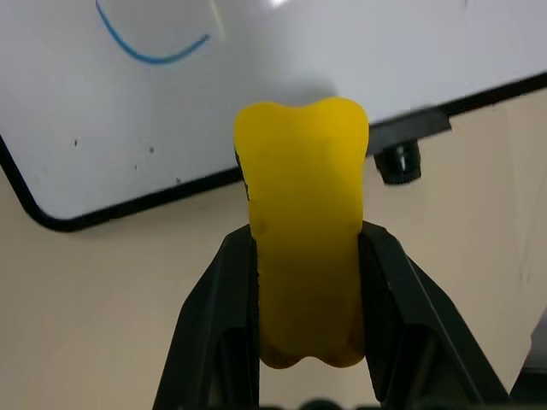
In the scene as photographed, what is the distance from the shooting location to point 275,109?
8.7 centimetres

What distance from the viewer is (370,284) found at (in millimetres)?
76

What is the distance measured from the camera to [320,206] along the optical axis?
0.276ft

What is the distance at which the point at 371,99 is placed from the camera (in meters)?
0.110

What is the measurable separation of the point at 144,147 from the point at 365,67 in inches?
3.02

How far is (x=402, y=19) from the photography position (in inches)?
3.97

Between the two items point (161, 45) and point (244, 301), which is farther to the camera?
point (161, 45)

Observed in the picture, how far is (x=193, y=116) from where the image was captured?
0.111 meters

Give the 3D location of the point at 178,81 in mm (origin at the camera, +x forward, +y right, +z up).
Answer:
(107, -29, 39)

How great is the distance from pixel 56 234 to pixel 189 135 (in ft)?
0.211

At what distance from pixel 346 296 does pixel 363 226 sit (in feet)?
0.059

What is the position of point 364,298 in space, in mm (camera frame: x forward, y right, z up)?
(80, 23, -22)

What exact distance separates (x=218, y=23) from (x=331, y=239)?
7.3 centimetres

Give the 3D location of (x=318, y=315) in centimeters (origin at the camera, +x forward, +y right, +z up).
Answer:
(8.2, 1.2, -2.7)

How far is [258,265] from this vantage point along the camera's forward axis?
0.082 m

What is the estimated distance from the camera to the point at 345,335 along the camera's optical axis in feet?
0.267

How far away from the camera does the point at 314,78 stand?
0.353 ft

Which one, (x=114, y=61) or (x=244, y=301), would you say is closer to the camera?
(x=244, y=301)

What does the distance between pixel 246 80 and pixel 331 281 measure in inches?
2.65
